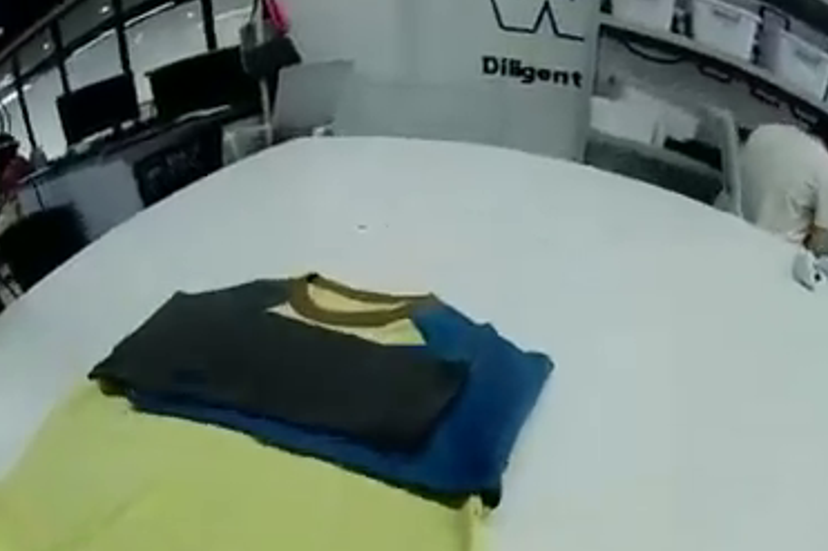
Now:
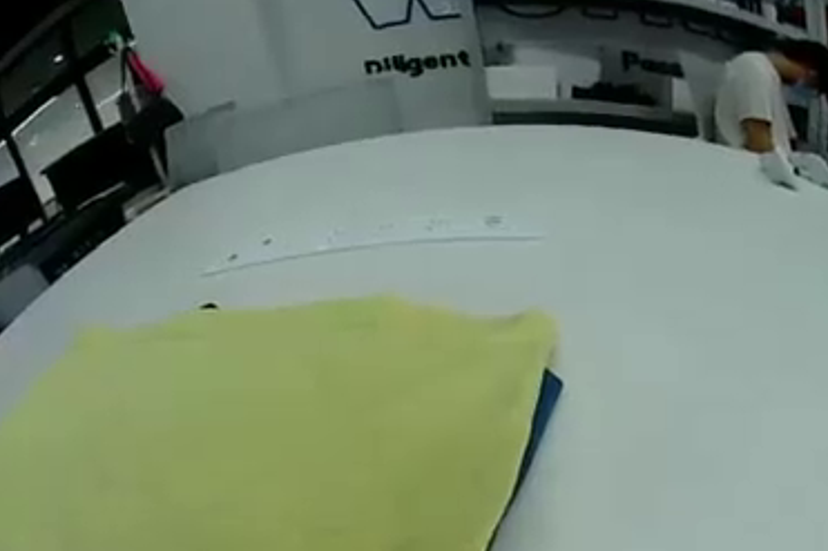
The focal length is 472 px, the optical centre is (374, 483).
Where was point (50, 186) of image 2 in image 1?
[150, 88]
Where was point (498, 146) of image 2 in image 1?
[579, 185]
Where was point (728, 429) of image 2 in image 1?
[647, 414]
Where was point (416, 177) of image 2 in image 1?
[504, 198]
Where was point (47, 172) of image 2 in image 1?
[151, 75]
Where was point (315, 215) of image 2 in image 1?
[423, 208]
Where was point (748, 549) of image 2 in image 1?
[635, 469]
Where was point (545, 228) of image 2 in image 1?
[584, 270]
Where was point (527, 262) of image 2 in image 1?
[563, 290]
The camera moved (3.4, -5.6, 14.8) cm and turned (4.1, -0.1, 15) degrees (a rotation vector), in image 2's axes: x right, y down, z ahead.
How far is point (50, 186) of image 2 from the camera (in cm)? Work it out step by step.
Match in image 1: (150, 88)
Lens distortion: too large to triangulate
Depth by eye ≈ 249.2 cm
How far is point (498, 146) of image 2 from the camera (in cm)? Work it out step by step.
Match in image 1: (579, 185)
Lens distortion: too large to triangulate
Depth by eye ≈ 53.1 cm
